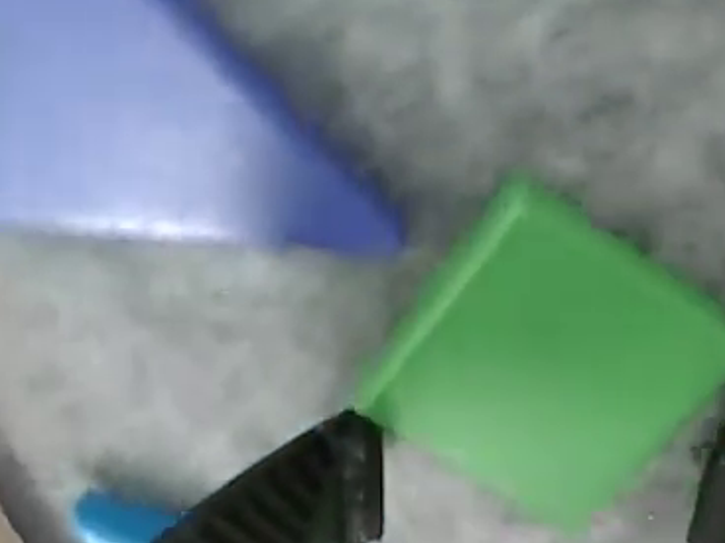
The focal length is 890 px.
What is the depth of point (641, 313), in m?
0.103
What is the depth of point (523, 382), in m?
0.109
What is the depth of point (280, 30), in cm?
9.8
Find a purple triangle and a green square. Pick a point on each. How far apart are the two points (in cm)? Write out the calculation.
Purple triangle: at (117, 113), depth ≈ 9.4 cm
Green square: at (564, 351), depth ≈ 10.6 cm
Difference in the image plane ≈ 5.5 cm
Depth difference = 10.6 − 9.4 = 1.2 cm
Total distance = √(difference in the image plane² + depth difference²) = √(5.5² + 1.2²) = 5.6 cm
